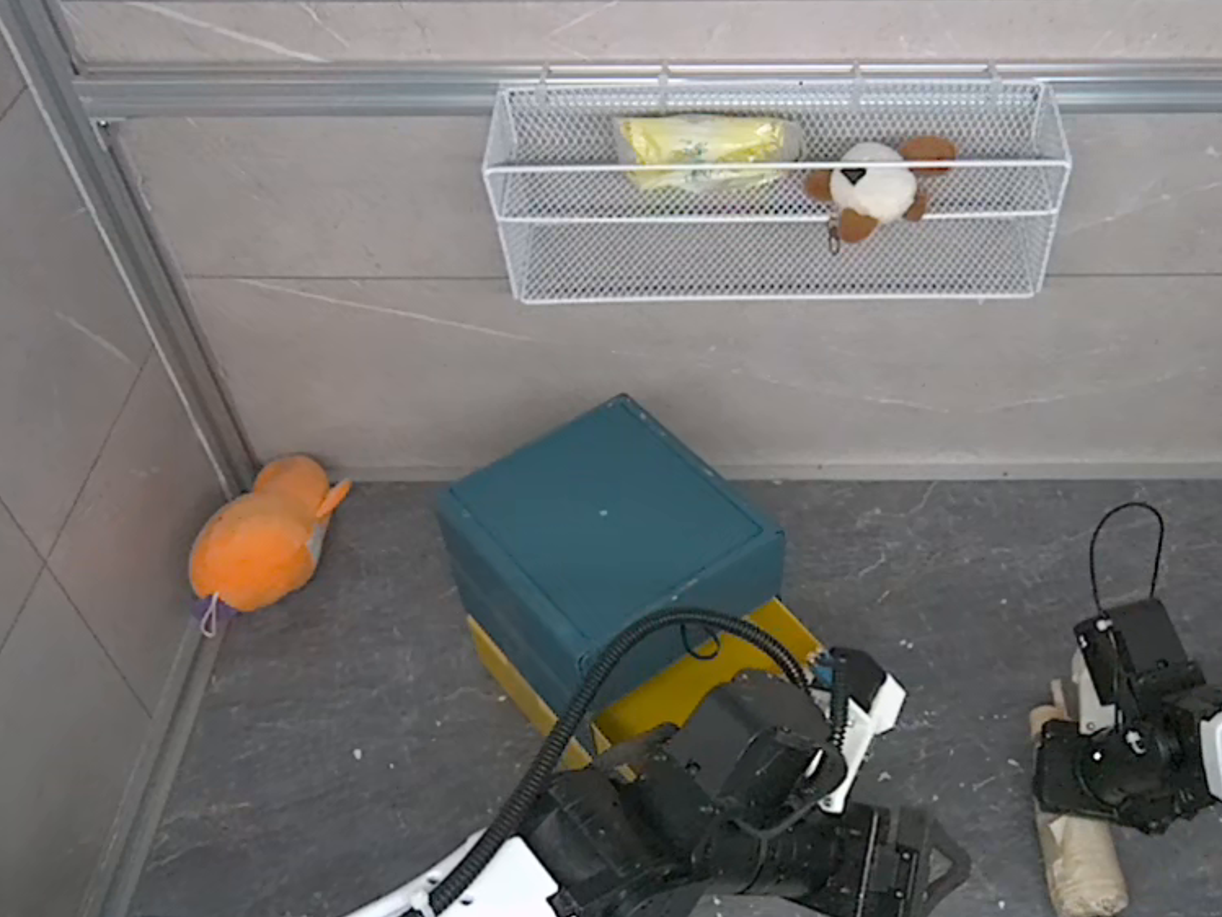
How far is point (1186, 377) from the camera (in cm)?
118.5
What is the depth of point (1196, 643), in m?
1.089
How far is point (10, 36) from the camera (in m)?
0.885
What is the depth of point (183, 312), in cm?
109.3
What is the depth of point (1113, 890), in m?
0.893
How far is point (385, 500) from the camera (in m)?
1.214
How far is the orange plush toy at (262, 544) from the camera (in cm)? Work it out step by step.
Real span: about 11.4 cm
Edge pixels: (220, 502), (305, 586)
Span in the image = sqrt((305 - 220)^2 + (586 - 502)^2) = 120 px
Focal length: about 1190 px
Depth = focal length * real span / span in the image = 1190 * 11.4 / 120 = 113.0 cm
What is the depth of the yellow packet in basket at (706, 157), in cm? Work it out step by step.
Real span: about 12.7 cm
Edge pixels: (619, 157), (793, 157)
Span in the image = 793 - 619 = 174 px
Depth = focal length * real span / span in the image = 1190 * 12.7 / 174 = 86.9 cm
